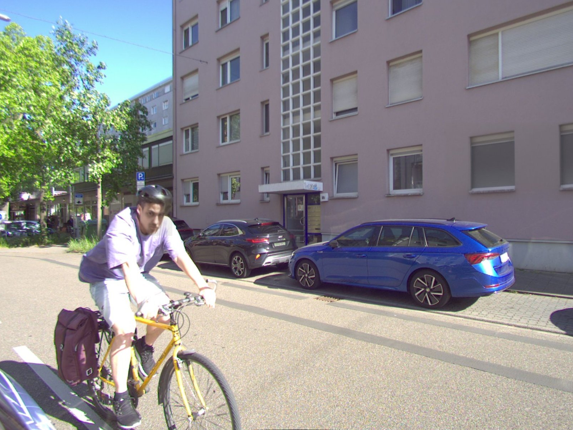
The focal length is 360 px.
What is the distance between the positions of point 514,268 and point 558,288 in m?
1.48

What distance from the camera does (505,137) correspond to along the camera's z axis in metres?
9.11

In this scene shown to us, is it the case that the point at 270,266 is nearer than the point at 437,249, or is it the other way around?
the point at 437,249

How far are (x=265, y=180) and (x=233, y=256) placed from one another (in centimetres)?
642

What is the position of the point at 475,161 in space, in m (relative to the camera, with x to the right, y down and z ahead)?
(5.21, -1.45, 9.68)

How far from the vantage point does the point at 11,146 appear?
20.0 m

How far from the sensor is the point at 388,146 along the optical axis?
11.2 meters

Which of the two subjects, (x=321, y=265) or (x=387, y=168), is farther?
(x=387, y=168)

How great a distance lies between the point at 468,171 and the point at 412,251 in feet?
15.6

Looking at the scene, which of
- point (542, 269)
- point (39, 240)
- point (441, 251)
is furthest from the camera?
point (39, 240)

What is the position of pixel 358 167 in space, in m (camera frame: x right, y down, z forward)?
(2.43, -1.54, 11.93)

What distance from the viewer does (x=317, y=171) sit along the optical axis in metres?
13.5

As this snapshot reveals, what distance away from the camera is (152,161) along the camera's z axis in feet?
87.1

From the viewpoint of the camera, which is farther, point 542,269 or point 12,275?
point 12,275

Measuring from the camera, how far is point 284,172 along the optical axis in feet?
48.3

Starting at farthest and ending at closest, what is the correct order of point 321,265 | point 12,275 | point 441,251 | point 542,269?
point 12,275 > point 542,269 > point 321,265 > point 441,251

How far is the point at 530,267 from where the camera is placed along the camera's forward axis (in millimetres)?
8561

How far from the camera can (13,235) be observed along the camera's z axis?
22.6m

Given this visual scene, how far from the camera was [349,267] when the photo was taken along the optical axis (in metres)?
6.96

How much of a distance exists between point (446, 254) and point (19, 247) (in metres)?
24.1

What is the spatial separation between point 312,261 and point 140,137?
16073mm

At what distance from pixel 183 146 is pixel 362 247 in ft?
51.2

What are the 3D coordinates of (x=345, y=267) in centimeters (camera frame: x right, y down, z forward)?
(118, 102, 705)
